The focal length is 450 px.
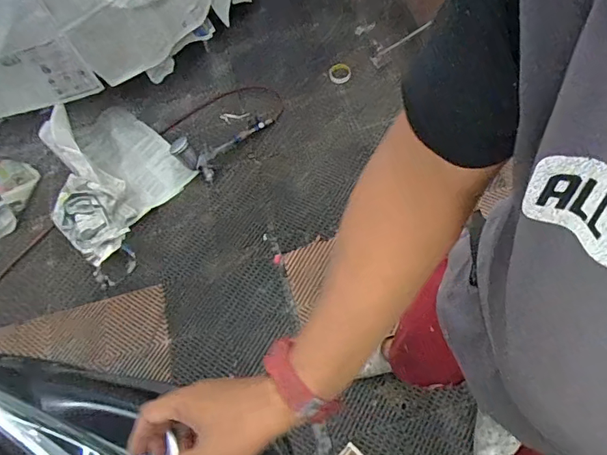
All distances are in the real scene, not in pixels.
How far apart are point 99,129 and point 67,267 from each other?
583 millimetres

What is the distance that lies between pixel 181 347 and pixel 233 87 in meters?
1.07

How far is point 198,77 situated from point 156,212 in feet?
1.91

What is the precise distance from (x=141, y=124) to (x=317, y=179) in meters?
0.75

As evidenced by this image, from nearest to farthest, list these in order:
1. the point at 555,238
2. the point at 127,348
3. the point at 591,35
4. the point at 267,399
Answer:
1. the point at 591,35
2. the point at 555,238
3. the point at 267,399
4. the point at 127,348

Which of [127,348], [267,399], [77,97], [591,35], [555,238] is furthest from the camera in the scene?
[77,97]

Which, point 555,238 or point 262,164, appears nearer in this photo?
point 555,238

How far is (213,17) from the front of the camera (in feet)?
5.61

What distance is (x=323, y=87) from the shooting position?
5.856 feet

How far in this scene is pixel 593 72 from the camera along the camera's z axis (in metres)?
0.20

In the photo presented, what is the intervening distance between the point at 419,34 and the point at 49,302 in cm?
165.1

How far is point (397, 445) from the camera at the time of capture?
48.68 inches

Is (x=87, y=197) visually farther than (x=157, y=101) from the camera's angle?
No

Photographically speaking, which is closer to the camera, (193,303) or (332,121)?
(193,303)

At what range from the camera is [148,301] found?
1.52m

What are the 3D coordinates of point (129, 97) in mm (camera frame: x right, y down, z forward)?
(-670, -499, 1744)

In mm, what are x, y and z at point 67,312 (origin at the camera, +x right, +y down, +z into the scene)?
(-785, 284, 1507)

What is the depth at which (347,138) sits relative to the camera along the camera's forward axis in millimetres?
1707

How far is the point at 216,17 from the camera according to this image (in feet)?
5.70

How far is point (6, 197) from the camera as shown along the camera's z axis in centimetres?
167.4

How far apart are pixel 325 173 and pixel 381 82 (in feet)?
1.45

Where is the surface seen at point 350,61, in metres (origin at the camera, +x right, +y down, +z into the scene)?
(0.192, -0.684, 1.866)

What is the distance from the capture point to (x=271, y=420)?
374 mm
